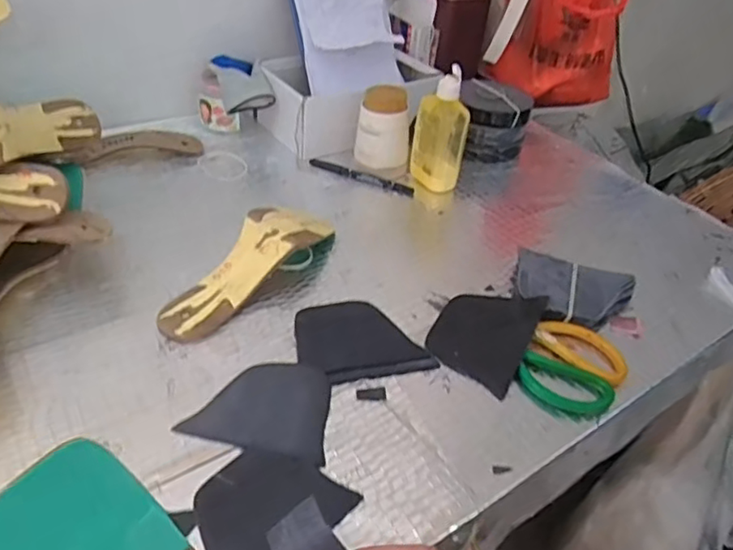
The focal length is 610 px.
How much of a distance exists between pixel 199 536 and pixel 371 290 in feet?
0.93

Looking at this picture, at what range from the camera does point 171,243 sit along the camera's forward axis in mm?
668

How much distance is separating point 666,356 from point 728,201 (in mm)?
1046

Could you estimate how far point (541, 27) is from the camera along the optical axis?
898 millimetres

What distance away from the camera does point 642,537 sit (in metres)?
0.66

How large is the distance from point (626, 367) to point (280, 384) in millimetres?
311

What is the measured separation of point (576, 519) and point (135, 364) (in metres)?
0.57

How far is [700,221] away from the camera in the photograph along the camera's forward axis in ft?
2.55

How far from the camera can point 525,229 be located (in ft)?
2.41

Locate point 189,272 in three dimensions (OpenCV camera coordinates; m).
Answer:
(-0.185, -0.002, 0.633)

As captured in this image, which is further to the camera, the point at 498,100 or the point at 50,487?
the point at 498,100

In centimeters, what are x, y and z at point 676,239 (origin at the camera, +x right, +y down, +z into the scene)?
(37.6, -4.3, 73.7)

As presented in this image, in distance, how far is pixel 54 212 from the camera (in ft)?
1.87

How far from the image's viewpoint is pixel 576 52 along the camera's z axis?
906mm

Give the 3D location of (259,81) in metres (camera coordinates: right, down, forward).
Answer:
(-0.145, -0.264, 0.829)

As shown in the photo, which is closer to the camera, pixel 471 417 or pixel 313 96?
pixel 471 417

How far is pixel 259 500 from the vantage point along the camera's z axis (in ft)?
1.41

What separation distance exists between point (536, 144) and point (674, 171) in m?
0.69

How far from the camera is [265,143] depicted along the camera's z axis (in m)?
0.85

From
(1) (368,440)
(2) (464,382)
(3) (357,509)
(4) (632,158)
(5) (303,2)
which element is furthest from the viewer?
(4) (632,158)

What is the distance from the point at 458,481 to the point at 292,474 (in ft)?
0.41

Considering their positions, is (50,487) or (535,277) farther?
(535,277)

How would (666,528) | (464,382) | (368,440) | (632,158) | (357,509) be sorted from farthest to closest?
(632,158)
(666,528)
(464,382)
(368,440)
(357,509)
